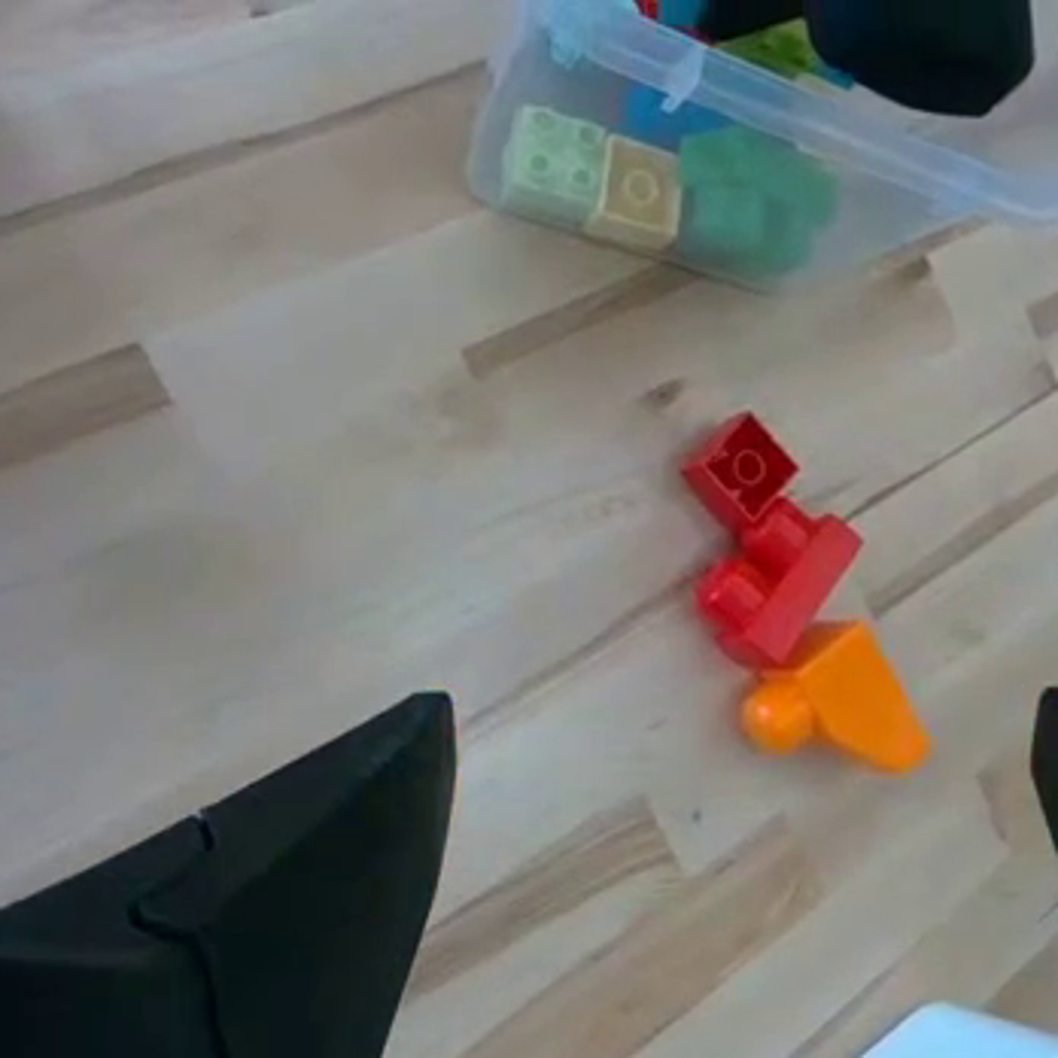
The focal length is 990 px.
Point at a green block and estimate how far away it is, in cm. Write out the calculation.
Pixel: (551, 156)
Edges: (504, 152), (604, 179)
Size in the image = sqrt((604 - 504)**2 + (179 - 152)**2) = 104 px
Physical size ~ 3.7 cm
Distance from the camera = focal length * physical size / size in the image = 990 * 3.7 / 104 = 35.2 cm
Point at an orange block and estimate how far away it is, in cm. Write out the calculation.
Pixel: (834, 697)
Edges: (764, 679), (911, 703)
Size in the image = sqrt((911 - 764)**2 + (703 - 679)**2) = 149 px
Physical size ~ 6.1 cm
Distance from the camera = focal length * physical size / size in the image = 990 * 6.1 / 149 = 40.5 cm
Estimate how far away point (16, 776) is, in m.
0.296
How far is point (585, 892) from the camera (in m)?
0.367
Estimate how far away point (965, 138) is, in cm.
34.0
